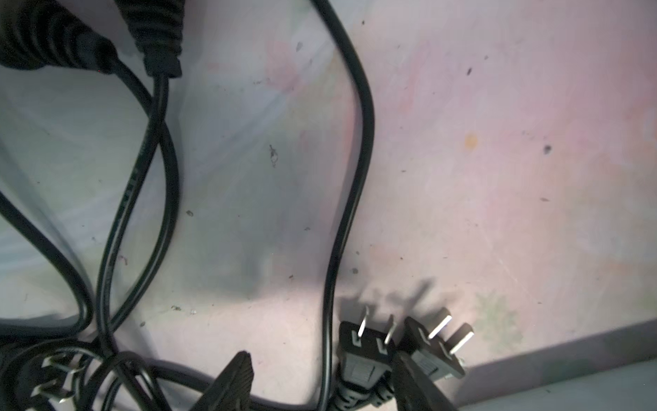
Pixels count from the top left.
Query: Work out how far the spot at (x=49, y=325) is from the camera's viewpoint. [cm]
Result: It's roughly 11.6 centimeters from the lens.
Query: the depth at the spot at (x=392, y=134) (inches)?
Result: 3.9 inches, roughly.
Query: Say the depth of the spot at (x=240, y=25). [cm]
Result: Approximately 9.4 centimeters.
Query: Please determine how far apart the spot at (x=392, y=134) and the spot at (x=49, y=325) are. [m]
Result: roughly 0.194 meters
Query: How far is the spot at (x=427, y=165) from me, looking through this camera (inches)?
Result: Estimated at 4.0 inches.
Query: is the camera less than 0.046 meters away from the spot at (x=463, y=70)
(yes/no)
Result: no
